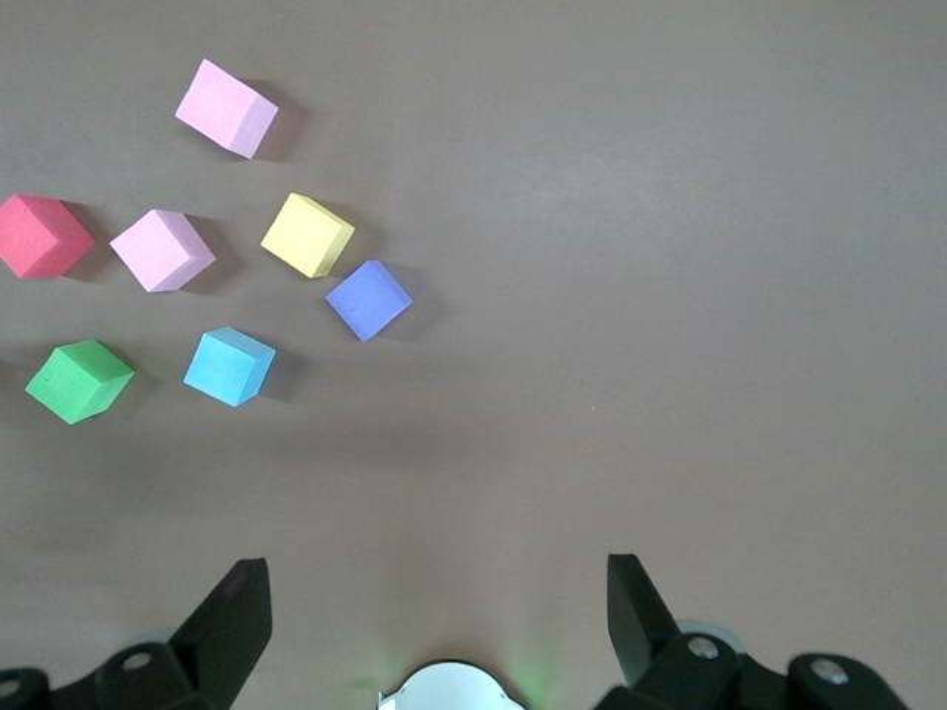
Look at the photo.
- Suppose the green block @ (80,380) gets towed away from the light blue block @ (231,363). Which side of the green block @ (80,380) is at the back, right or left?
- right
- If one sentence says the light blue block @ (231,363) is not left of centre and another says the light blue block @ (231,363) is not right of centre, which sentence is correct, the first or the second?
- the second
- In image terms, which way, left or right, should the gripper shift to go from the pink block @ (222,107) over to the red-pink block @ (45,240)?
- left
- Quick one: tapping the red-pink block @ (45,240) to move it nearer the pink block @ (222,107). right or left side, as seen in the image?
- left
